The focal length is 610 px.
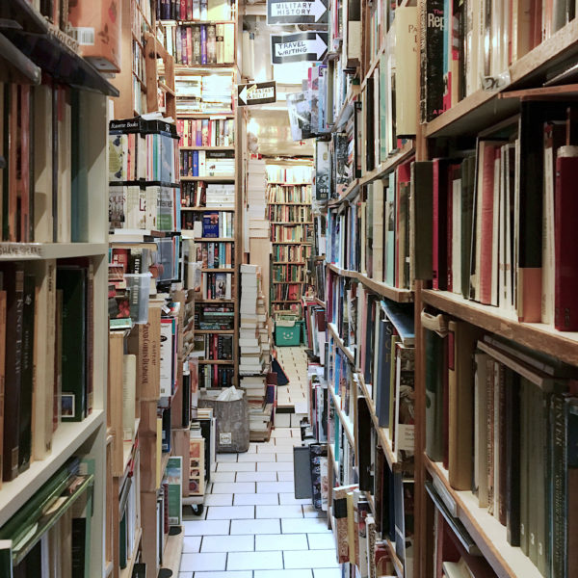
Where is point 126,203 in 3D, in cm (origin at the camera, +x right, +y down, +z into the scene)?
(-69, -36, 261)

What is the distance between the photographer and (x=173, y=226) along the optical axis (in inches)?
116

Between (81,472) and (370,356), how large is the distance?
976mm

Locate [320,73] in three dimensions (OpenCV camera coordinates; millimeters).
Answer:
(180, -1236, 3518)

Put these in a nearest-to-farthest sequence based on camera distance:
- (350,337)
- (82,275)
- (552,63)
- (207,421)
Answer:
(552,63), (82,275), (350,337), (207,421)

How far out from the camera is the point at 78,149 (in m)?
1.22

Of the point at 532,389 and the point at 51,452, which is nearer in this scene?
the point at 532,389

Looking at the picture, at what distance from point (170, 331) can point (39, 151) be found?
1584mm

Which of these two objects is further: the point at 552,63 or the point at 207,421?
the point at 207,421

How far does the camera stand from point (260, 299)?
17.4 ft

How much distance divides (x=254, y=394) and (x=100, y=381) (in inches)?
154

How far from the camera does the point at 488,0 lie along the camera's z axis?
2.93 ft

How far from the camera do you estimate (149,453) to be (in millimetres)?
2307

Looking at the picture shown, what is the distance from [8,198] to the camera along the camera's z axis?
86 centimetres

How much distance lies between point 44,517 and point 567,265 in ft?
2.64

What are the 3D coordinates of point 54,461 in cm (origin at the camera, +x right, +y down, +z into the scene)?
(-37, 27, 97)

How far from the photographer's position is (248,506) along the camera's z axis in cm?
370

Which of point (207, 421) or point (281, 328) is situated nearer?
point (207, 421)

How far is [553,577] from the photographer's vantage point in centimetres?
72

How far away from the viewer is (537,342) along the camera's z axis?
68 cm

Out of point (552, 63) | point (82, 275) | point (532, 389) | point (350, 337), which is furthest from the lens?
point (350, 337)

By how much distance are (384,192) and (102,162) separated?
2.59 ft

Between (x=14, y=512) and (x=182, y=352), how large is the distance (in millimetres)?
2376
